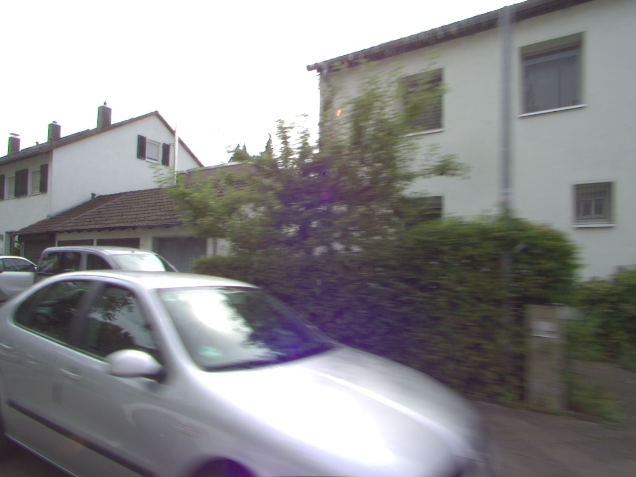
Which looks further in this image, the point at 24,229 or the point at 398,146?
the point at 24,229

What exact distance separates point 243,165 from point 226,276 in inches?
68.4

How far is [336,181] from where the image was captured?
6.41m

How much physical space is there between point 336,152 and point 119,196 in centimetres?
1501

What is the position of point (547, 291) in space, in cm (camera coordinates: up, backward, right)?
(-52, -399, 230)

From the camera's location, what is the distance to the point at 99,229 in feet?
40.8

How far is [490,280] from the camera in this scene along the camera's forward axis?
4232 millimetres

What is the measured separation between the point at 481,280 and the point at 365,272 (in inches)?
52.9

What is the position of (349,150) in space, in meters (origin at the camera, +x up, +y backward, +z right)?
(1.21, -5.63, 0.44)

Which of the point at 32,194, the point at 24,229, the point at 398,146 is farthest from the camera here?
the point at 32,194

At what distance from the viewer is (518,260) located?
4355mm

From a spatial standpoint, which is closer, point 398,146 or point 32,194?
point 398,146

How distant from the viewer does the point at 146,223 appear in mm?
11436

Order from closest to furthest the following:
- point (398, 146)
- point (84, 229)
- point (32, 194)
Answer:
1. point (398, 146)
2. point (84, 229)
3. point (32, 194)

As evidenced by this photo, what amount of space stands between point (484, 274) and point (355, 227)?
91.6 inches

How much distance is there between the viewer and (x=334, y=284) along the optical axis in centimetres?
508

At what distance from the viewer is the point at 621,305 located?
6097 mm

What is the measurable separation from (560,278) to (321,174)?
2953mm

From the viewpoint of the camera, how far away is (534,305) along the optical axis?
170 inches

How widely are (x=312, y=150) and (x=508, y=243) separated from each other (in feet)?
8.35

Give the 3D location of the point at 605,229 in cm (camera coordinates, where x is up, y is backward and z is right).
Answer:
(14, -688, 496)

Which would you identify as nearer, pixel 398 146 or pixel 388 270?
pixel 388 270

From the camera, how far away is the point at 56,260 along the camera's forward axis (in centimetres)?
854
